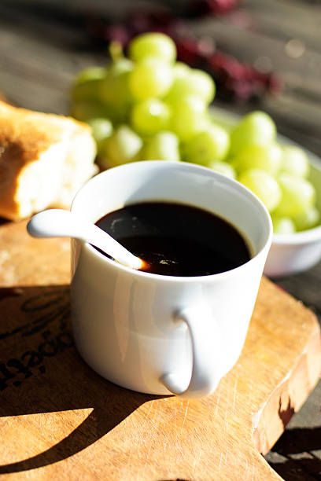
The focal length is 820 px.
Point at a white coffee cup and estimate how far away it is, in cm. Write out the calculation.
Pixel: (156, 304)
Endpoints: (152, 391), (180, 163)
Size in pixels = √((180 - 152)² + (391 - 163)²) = 230 px
True size ≈ 8.9 cm
Depth = focal length × true size / size in pixels = 820 × 8.9 / 230 = 31.7 cm
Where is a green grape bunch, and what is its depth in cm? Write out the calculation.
Pixel: (189, 129)
Endpoints: (83, 70), (319, 211)
Size in pixels = √((319 - 83)² + (211 - 70)²) = 275 px
True size ≈ 15.5 cm
Depth = focal length × true size / size in pixels = 820 × 15.5 / 275 = 46.2 cm
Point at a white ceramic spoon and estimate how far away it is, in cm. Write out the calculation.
Pixel: (79, 232)
Endpoints: (34, 215), (142, 261)
Size in pixels = √((142 - 34)² + (261 - 215)²) = 117 px
True size ≈ 4.2 cm
Depth = focal length × true size / size in pixels = 820 × 4.2 / 117 = 29.4 cm
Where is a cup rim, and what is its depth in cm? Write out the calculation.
Pixel: (186, 167)
Endpoints: (71, 210), (272, 230)
Size in pixels = √((272 - 71)² + (230 - 210)²) = 202 px
True size ≈ 8.4 cm
Depth = focal length × true size / size in pixels = 820 × 8.4 / 202 = 34.1 cm
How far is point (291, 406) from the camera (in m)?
0.351
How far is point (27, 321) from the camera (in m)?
0.360
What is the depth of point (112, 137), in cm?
46.1
